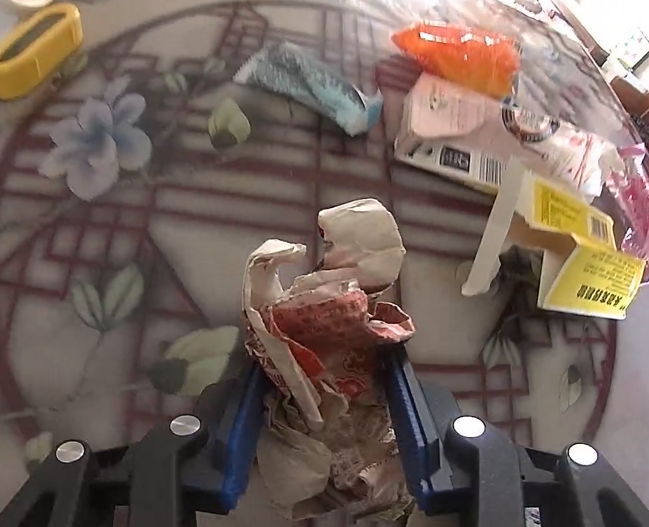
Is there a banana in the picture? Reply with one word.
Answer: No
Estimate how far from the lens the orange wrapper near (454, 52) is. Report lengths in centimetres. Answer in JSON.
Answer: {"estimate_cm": 24.1}
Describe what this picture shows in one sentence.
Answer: A gripper with blue-edged fingers holds a crumpled paper wrapper above a floral-patterned table scattered with colorful wrappers and small boxes.
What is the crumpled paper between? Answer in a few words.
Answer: The two gripper fingers
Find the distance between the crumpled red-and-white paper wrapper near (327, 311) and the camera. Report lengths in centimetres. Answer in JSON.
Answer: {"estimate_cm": 9.1}
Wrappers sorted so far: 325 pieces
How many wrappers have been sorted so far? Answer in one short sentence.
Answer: So far, 325 pieces have been sorted.
